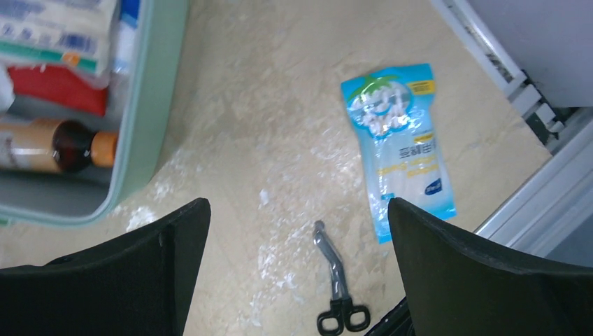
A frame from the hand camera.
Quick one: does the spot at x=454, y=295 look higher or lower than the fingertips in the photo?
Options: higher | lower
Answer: lower
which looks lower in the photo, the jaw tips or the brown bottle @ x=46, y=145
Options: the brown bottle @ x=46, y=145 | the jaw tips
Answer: the jaw tips
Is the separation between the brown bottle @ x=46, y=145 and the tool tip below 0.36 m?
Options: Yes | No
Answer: Yes
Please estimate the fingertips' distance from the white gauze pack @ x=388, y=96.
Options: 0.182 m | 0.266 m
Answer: 0.182 m
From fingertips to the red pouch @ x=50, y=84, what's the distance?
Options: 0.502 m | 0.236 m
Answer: 0.236 m
